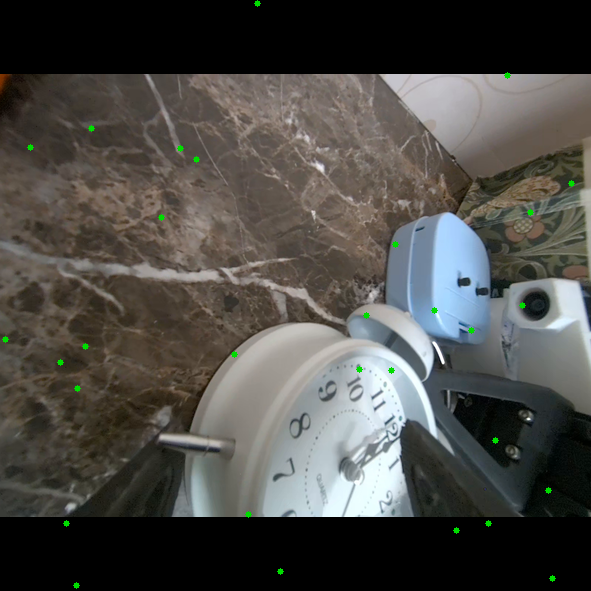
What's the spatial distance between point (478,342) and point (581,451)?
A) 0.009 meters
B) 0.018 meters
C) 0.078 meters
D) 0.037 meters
C) 0.078 meters
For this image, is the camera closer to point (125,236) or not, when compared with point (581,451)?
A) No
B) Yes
B) Yes
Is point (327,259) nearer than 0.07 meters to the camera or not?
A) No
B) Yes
A) No
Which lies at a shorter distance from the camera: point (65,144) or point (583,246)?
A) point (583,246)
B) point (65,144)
B) point (65,144)
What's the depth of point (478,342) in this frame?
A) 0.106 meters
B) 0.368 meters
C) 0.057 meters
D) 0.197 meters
D) 0.197 meters
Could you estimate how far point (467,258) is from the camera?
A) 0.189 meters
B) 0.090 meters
A) 0.189 meters
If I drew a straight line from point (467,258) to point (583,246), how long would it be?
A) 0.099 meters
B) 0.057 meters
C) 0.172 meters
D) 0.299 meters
A) 0.099 meters
